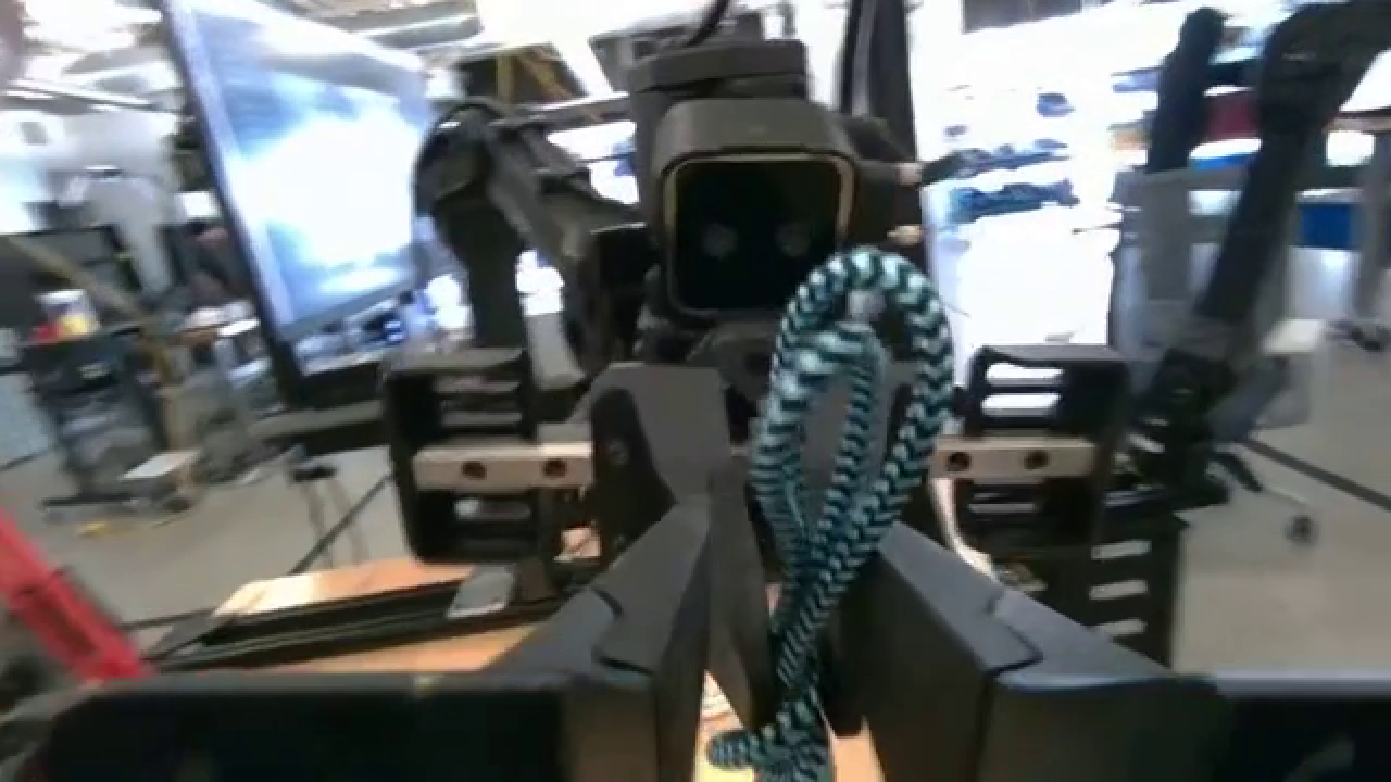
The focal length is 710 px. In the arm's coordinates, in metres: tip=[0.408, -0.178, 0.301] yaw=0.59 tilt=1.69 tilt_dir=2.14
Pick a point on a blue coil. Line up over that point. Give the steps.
Blue coil: pixel (829, 346)
Where the gripper would land: (775, 589)
Offset right in the picture ≈ 0.009 m
Offset up in the picture ≈ -0.022 m (measured in the arm's xy plane; from this camera angle, the point appears above the landing spot)
Picture right, in the arm's axes = (cos(yaw), sin(yaw)) = (cos(0.59), sin(0.59)) = (0.831, 0.556)
Picture up, in the arm's axes = (-sin(yaw), cos(yaw)) = (-0.556, 0.831)
Move = offset right × picture right + offset up × picture up = 0.009 × (0.831, 0.556) + (-0.022) × (-0.556, 0.831) = (0.020, -0.013) m
Goal = tip + move = (0.408, -0.178) + (0.020, -0.013) = (0.428, -0.191) m
Length of the move = √(0.020² + (-0.013)²) = 0.024 m
Lined up before moving (within 0.02 m)? 0.024 ≥ 0.02, so no
